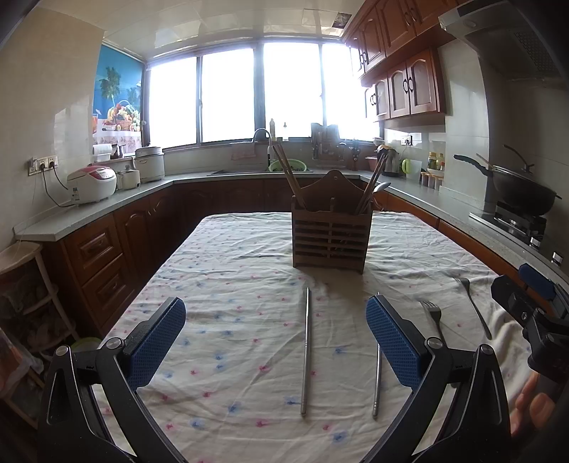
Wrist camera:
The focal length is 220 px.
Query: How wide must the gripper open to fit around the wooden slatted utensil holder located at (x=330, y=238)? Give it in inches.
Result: Roughly 5.6 inches
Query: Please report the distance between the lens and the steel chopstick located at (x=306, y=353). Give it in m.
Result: Roughly 0.233 meters
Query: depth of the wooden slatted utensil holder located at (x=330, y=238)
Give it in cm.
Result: Roughly 39.0 centimeters
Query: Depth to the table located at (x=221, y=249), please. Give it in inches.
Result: Roughly 19.9 inches
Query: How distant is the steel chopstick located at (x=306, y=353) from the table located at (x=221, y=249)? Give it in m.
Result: Roughly 0.335 meters
